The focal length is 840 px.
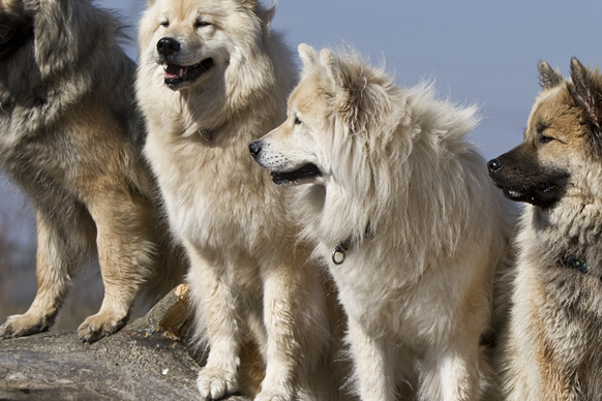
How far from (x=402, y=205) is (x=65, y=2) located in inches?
85.3

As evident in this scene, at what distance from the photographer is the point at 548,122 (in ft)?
10.6

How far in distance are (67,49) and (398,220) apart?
6.59 feet

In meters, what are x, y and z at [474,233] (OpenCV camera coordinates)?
(0.72, 0.13, 3.44)

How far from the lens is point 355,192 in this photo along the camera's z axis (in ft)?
11.2

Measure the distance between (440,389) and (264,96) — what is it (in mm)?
1521

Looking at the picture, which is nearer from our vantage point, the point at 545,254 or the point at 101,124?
the point at 545,254

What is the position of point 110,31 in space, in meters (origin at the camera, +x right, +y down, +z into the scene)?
(-1.00, -0.89, 4.57)

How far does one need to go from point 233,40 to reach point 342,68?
2.17 ft

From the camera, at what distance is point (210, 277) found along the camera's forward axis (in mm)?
3914

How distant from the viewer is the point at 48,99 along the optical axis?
171 inches

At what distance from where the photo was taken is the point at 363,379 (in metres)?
3.54

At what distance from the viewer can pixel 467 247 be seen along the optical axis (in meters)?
3.41

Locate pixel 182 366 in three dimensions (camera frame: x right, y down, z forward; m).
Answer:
(-0.53, 0.74, 3.79)

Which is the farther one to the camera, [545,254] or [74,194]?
[74,194]

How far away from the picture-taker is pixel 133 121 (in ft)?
14.6

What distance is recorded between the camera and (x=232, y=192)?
12.2 feet

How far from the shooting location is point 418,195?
341cm

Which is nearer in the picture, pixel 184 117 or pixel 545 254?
pixel 545 254

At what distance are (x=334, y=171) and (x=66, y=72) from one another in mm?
1655

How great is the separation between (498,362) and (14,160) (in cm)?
260
